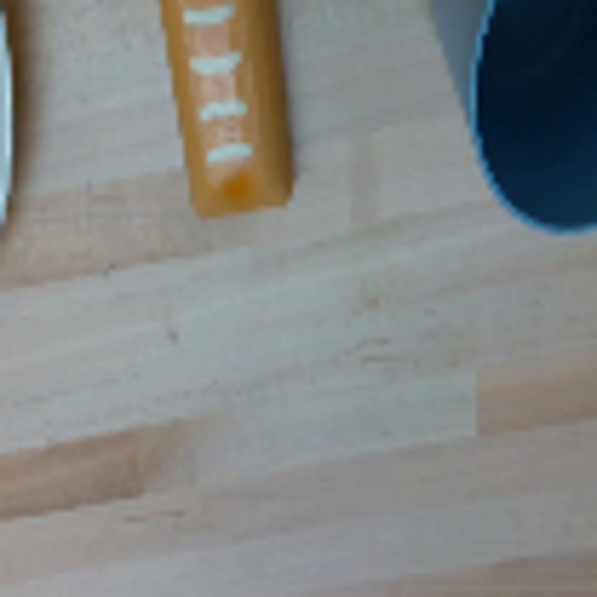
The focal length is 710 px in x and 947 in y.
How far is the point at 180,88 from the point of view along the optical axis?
1.026 feet

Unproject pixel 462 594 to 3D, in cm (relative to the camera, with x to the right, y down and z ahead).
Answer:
(10.4, 14.1, 45.2)

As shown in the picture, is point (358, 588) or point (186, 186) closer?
point (186, 186)

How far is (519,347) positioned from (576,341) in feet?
0.100

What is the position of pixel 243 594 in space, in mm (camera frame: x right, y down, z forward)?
(-35, 141, 457)

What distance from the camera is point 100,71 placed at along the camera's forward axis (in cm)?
33.6

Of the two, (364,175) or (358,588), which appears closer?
(364,175)

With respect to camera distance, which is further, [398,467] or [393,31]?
[398,467]

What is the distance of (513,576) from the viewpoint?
0.446m

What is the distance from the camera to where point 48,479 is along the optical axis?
42.6 cm

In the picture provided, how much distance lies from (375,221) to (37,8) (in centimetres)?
17.5

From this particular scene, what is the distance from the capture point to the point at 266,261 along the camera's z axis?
0.370 metres

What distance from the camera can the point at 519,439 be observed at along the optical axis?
0.407m

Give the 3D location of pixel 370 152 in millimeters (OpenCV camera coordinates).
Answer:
(35, -54, 346)

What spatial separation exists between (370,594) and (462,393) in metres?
0.126

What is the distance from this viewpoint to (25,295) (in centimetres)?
38.1

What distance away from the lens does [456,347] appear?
386 millimetres

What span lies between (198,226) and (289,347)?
71mm

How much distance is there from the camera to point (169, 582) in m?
0.455

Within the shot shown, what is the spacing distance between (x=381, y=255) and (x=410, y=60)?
0.077 metres

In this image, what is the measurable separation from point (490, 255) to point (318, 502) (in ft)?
0.503
